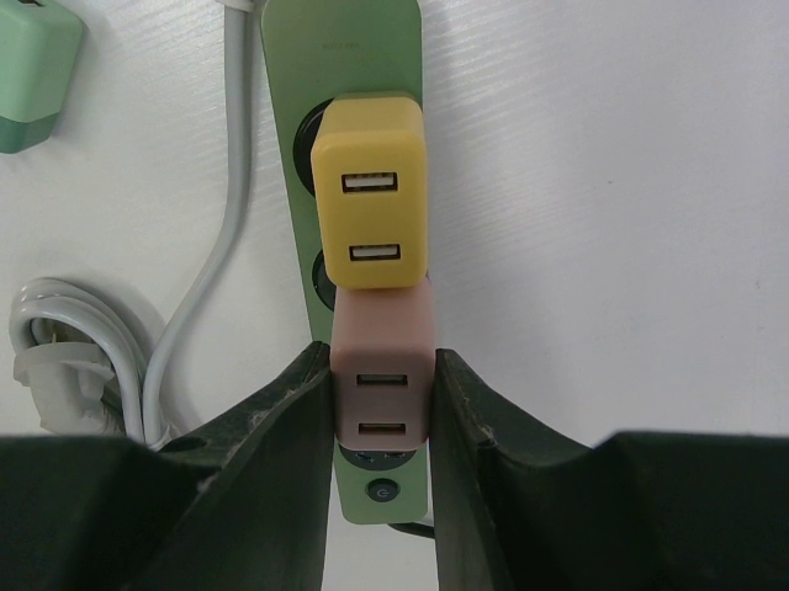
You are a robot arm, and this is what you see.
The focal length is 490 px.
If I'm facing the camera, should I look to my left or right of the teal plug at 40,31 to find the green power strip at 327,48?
left
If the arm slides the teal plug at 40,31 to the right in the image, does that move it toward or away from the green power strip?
toward
